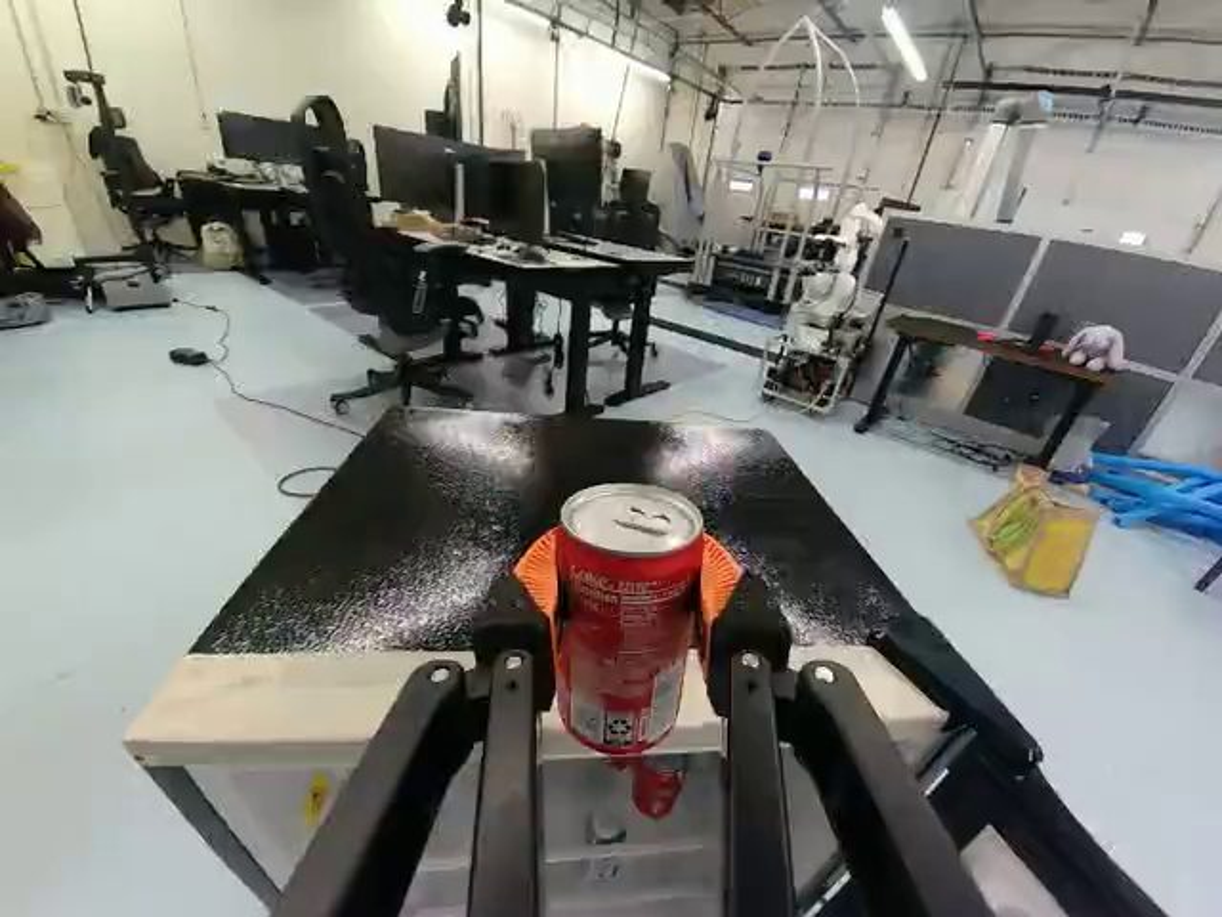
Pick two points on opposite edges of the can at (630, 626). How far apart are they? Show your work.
Real size ≈ 11.5 cm
Edge pixels: (630, 484), (630, 753)
Size in the image = 753 - 484 = 269 px
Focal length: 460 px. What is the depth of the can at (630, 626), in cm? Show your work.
Depth = focal length × real size / size in the image = 460 × 11.5 / 269 = 19.7 cm
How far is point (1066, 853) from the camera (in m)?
0.22
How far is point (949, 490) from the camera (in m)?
2.30
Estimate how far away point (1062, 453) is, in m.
2.52
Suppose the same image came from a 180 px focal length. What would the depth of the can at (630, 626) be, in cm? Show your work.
Depth = focal length × real size / size in the image = 180 × 11.5 / 269 = 7.7 cm
